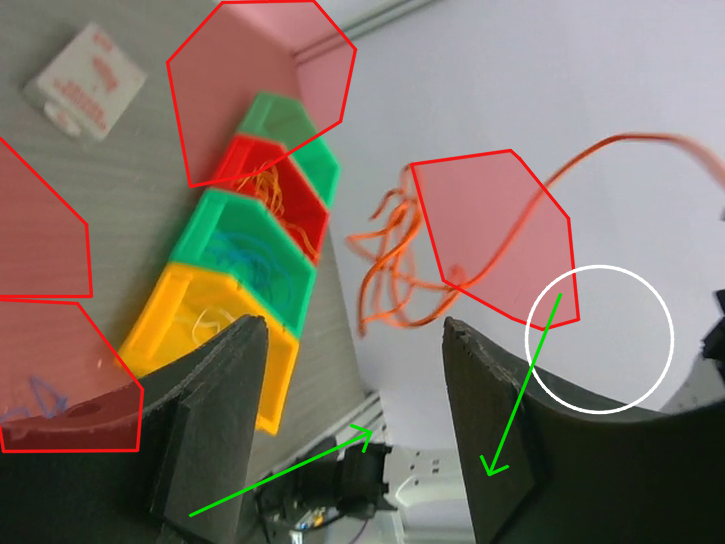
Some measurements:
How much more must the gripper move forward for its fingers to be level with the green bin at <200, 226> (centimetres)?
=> 28.2
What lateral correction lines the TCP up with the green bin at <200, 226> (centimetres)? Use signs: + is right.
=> -18.0
